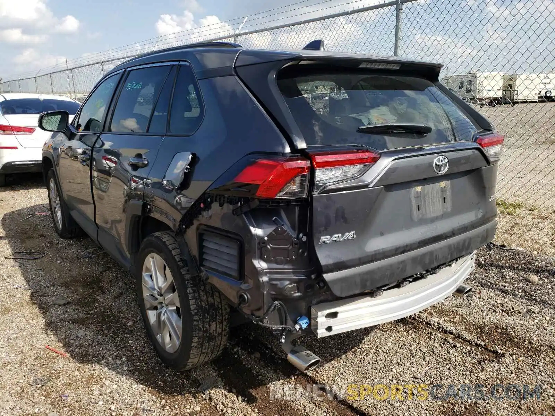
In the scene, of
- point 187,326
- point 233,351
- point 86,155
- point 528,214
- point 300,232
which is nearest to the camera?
point 300,232

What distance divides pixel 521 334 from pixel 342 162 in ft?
7.16

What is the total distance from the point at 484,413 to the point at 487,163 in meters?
1.44

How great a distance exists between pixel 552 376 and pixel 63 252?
4818 millimetres

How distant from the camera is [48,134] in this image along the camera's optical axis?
817 cm

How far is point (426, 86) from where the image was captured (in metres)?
2.77

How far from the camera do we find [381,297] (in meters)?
2.22

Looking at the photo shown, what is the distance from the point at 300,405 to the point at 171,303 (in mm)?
971

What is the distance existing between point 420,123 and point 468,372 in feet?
5.22

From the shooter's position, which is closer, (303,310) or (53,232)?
(303,310)

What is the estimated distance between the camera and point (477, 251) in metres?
4.56

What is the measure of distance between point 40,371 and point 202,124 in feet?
6.42

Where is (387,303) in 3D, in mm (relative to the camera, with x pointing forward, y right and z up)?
(2229, 574, -498)

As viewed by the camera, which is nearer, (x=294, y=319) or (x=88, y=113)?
(x=294, y=319)

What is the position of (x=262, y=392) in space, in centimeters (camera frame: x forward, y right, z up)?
(257, -9, -111)

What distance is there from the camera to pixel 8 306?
3701mm

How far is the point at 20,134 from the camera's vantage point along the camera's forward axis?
7.94 m

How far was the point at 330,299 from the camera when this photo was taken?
6.79 feet

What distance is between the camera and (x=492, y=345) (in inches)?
117

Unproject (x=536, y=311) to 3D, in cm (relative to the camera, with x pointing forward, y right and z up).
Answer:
(342, 207, -82)

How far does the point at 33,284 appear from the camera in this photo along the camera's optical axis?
416 cm

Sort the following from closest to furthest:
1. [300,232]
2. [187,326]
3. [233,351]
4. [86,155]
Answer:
[300,232] < [187,326] < [233,351] < [86,155]

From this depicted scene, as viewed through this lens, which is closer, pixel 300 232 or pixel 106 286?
pixel 300 232
